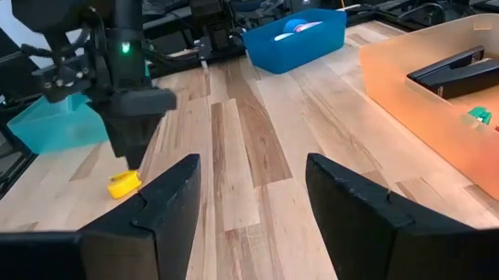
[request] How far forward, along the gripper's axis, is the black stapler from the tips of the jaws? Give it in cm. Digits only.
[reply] 25.8
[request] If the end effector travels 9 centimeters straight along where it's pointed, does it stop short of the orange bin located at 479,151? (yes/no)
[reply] yes
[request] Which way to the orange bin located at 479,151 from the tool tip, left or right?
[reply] right
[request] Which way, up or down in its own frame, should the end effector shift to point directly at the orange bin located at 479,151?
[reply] down
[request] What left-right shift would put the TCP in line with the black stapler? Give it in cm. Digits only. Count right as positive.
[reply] +27.2
